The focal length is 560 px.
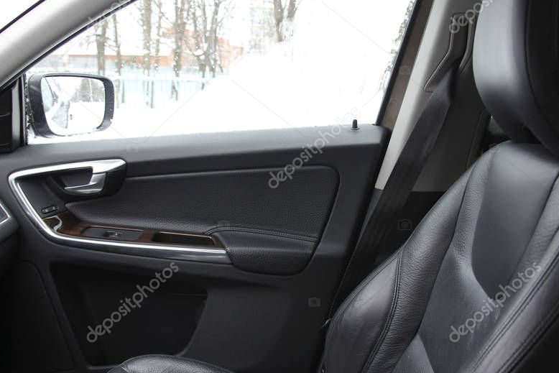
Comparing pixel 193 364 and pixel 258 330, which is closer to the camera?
pixel 193 364

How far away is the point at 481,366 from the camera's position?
2.66 feet

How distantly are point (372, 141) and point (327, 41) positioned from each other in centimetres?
39

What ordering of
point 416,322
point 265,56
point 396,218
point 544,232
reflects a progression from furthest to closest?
point 265,56
point 396,218
point 416,322
point 544,232

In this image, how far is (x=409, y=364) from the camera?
3.79 feet

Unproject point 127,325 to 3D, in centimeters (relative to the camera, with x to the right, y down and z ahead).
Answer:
(-50, 46, 185)

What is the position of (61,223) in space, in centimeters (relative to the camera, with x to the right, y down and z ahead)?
(-70, 12, 178)

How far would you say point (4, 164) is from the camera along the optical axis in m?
1.70

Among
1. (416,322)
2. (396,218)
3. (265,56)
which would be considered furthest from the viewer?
(265,56)

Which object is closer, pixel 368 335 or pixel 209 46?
pixel 368 335

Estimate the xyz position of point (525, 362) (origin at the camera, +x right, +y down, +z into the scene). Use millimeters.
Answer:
(340, 243, 775)

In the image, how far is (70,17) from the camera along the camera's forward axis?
1.48 m

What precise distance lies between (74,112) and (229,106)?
0.53 m

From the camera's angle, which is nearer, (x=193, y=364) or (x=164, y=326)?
(x=193, y=364)

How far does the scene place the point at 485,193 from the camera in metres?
1.09

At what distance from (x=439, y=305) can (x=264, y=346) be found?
0.83 meters

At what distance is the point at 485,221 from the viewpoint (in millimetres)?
1065

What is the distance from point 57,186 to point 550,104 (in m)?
1.47

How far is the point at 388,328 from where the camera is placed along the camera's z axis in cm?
123

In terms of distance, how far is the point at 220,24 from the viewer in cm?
197

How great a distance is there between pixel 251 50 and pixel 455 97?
0.73 meters

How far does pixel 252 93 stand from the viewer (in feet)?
6.56

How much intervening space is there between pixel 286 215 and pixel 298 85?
0.48 meters
